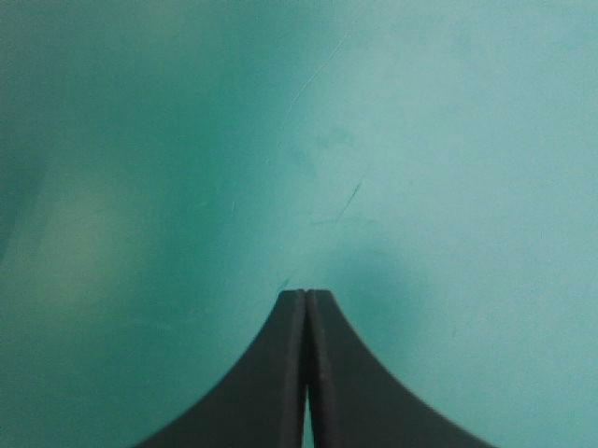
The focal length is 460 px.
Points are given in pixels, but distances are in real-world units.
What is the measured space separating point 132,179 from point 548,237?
0.292m

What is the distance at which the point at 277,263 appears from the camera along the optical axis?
0.323 m

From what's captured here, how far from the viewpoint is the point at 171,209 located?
339mm

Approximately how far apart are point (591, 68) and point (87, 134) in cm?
36.2

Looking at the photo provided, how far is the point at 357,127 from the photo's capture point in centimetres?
32.4

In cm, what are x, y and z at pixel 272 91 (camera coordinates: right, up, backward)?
(-1.9, 8.2, -33.9)

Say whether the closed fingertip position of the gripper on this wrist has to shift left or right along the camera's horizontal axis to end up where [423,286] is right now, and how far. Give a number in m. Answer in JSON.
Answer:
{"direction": "right", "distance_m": 0.082}

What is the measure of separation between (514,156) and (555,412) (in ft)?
0.533

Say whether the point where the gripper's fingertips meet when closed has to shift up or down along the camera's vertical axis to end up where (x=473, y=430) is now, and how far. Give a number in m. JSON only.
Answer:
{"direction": "down", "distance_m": 0.111}

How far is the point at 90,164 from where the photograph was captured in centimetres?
35.3

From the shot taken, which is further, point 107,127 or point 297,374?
point 107,127

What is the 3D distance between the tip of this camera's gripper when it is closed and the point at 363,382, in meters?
0.046

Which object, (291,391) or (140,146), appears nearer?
(291,391)

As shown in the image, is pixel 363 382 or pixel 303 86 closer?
pixel 363 382

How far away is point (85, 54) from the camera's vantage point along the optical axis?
36.5 cm

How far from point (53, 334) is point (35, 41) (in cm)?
23.0

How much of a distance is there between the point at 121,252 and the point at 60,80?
14.6cm

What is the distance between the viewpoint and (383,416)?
66 mm

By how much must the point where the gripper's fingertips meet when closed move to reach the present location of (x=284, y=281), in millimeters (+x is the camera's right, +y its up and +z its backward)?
(-11, -23, -198)

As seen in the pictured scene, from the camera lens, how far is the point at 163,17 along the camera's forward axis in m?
0.360

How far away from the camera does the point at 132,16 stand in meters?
0.364

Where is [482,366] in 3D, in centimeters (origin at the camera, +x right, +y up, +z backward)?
(11.7, -10.4, -29.6)

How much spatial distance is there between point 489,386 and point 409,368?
0.049m

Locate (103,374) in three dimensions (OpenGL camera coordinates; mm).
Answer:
(-138, -122, -330)

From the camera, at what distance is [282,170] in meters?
0.330
